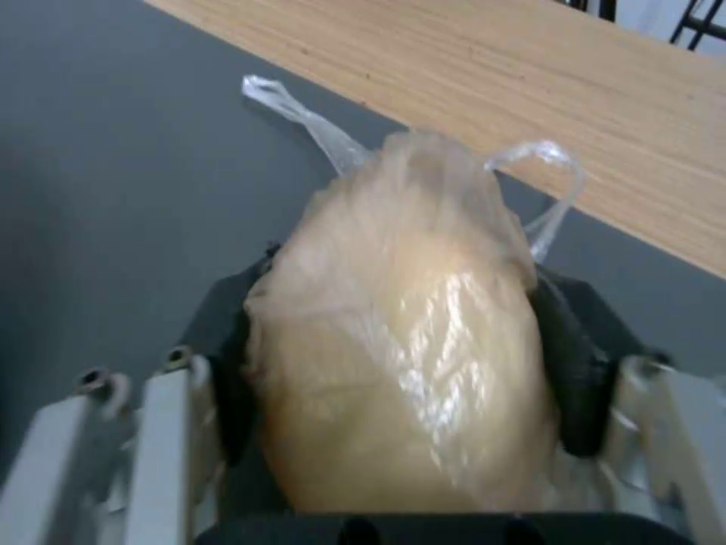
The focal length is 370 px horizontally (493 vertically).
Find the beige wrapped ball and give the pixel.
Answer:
(401,341)

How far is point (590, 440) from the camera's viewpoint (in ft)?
0.291
